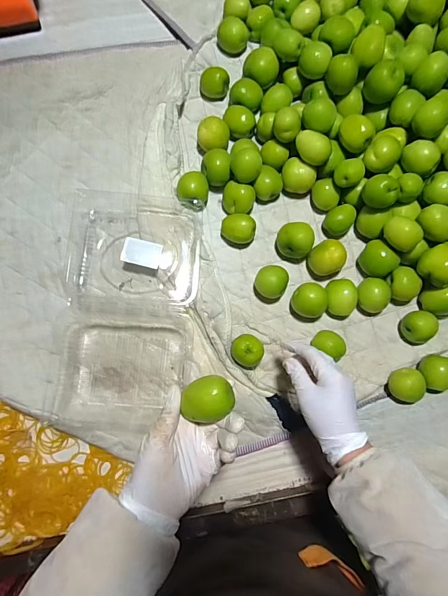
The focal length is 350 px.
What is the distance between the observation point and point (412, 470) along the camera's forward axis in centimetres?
36.2

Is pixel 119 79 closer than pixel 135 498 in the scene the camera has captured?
No

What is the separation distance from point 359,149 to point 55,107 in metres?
0.523

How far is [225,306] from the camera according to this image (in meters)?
0.543

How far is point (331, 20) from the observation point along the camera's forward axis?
574 millimetres

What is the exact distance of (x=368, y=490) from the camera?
351mm

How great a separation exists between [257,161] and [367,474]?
0.438 meters

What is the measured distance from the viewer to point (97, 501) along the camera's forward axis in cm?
33.4

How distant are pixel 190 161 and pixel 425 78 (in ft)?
1.271

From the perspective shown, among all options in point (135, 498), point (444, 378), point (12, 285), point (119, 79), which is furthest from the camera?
point (119, 79)

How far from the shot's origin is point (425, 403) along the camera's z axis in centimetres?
53.8

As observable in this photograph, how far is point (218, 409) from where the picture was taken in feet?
1.175

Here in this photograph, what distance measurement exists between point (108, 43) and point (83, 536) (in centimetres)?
77.3

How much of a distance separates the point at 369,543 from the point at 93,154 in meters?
0.673

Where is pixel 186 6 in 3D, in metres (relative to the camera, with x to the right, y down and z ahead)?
(-0.070, -0.553, 0.666)

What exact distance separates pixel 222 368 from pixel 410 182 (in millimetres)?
400

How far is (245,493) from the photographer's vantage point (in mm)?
540

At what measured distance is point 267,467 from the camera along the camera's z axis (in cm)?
54.5

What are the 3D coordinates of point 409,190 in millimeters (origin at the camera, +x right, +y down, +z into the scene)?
(277, -162, 527)

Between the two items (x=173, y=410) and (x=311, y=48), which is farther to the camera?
(x=311, y=48)

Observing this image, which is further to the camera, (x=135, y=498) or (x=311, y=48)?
(x=311, y=48)

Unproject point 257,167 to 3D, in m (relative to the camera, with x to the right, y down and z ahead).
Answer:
(0.051, -0.201, 0.541)

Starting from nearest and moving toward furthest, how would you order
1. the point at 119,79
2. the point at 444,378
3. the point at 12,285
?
the point at 444,378 < the point at 12,285 < the point at 119,79
